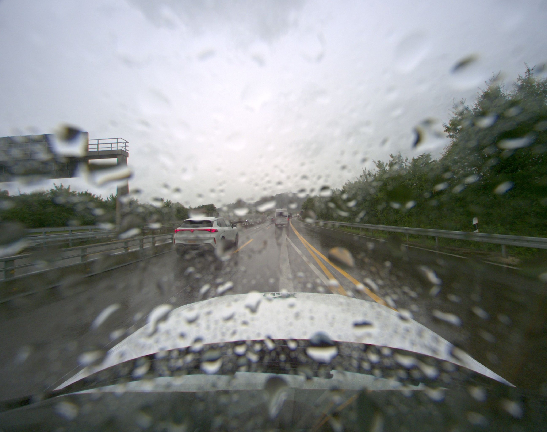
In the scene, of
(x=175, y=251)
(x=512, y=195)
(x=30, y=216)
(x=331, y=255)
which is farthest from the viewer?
(x=30, y=216)

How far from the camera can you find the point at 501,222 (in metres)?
10.00

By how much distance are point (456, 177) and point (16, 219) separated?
168 feet

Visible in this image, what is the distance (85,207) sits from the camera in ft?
134

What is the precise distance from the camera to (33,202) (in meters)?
32.5

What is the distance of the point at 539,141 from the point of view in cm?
849

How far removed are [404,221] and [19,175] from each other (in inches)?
1400

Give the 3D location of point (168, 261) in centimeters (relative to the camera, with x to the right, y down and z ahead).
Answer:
(-376, 161, 708)

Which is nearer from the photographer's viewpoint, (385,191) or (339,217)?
(385,191)

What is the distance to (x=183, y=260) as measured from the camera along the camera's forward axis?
23.1ft

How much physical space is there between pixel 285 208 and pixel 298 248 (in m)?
18.9

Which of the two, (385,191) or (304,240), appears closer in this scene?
(304,240)

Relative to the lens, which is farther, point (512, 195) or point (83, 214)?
point (83, 214)

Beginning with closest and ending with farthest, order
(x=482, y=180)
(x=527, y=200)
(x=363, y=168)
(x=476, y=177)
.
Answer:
(x=527, y=200), (x=482, y=180), (x=476, y=177), (x=363, y=168)

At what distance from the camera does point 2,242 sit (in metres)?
9.16

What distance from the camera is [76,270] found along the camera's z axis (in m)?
5.31

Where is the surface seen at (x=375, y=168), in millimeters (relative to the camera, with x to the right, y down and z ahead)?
(11061, -5184, 23108)

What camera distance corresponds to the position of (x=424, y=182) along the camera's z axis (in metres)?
14.8

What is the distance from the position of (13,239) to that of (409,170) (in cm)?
2667

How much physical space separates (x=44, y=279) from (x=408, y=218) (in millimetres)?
19318

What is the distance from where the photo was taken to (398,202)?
17844 millimetres

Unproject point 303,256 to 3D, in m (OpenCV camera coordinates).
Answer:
(0.95, 1.50, 7.42)

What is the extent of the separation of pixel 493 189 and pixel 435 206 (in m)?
3.51
